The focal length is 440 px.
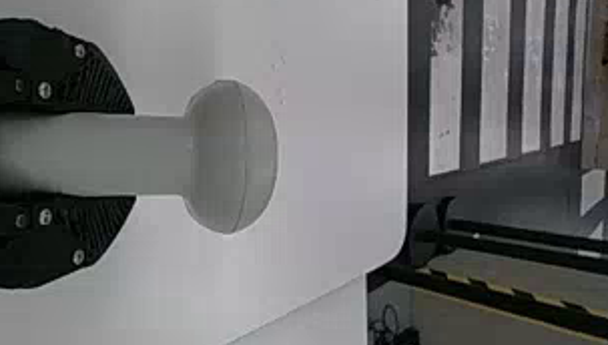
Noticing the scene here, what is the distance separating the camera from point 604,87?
6013 mm

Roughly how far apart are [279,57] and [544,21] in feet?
13.925

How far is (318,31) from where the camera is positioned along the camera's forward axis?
1.252 feet

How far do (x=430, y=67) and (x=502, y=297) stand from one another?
1.326m

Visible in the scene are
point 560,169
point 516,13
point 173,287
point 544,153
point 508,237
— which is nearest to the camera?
point 173,287

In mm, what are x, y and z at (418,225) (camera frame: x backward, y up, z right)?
(-2217, -260, 558)

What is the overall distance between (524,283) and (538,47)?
244.9 cm

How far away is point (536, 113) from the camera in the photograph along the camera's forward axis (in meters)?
3.851

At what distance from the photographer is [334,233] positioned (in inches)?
16.64

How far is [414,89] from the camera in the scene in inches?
84.48

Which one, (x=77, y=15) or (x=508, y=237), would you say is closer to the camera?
(x=77, y=15)

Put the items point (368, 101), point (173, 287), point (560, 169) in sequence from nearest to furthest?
1. point (173, 287)
2. point (368, 101)
3. point (560, 169)

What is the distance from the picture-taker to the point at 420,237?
2222 mm

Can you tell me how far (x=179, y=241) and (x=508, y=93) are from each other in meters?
3.407

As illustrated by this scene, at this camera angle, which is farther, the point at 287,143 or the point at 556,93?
the point at 556,93

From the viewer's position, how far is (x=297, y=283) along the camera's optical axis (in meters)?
0.388

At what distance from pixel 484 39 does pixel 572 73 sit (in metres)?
2.685

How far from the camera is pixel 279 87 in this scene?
13.75 inches

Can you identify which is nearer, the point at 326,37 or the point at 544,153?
the point at 326,37

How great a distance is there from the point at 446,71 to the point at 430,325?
1329 mm

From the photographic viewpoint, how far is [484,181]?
2998 mm

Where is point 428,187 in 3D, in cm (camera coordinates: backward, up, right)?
(-234.8, -7.6, 64.5)

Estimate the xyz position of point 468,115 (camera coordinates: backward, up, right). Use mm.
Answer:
(-2687, 348, 982)
